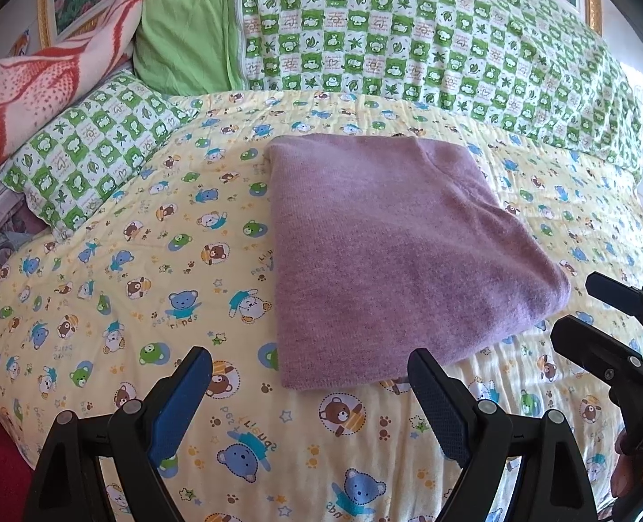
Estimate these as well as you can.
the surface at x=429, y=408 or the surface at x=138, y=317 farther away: The surface at x=138, y=317.
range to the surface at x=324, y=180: 10 inches.
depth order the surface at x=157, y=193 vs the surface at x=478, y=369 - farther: The surface at x=157, y=193.
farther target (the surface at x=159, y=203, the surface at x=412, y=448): The surface at x=159, y=203.
